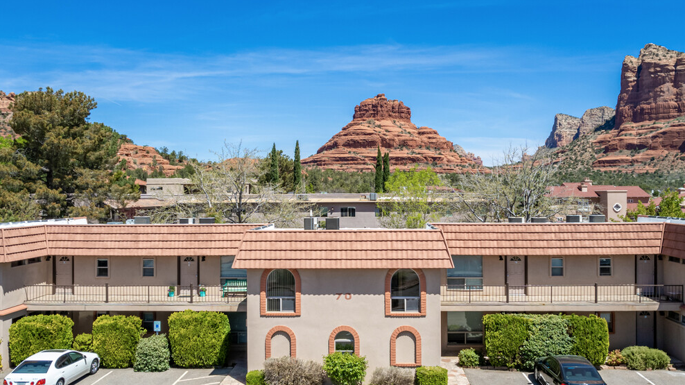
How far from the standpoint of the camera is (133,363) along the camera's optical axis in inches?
818

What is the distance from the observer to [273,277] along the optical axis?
18977mm

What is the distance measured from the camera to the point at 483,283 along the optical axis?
71.4 feet

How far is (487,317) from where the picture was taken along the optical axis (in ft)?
64.6

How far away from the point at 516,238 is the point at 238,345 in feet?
43.3

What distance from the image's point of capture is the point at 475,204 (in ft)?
136

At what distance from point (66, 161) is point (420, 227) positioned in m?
28.5

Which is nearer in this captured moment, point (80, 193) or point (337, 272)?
point (337, 272)

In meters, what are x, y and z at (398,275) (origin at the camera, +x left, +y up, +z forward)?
(-2.11, -3.14, 18.78)

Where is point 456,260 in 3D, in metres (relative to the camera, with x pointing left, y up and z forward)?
(-5.00, -2.98, 21.77)

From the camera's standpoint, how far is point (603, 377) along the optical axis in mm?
19094

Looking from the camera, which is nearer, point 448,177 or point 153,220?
point 153,220

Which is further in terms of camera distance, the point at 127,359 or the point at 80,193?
the point at 80,193

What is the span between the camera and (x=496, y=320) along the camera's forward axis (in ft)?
64.4

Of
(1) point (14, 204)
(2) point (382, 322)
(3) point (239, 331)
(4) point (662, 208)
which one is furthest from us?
(4) point (662, 208)

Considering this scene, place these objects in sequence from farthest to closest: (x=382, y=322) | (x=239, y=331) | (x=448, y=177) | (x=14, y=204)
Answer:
(x=448, y=177) > (x=14, y=204) > (x=239, y=331) > (x=382, y=322)

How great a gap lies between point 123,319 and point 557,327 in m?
17.4

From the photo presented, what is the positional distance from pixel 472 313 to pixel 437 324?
4.21 m

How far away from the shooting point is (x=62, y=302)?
21390 mm

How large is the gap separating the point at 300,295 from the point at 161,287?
23.3 feet

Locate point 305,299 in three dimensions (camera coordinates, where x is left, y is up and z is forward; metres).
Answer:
(1.37, -4.00, 18.77)

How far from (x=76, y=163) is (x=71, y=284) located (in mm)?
20130

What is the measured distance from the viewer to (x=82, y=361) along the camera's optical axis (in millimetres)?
19592
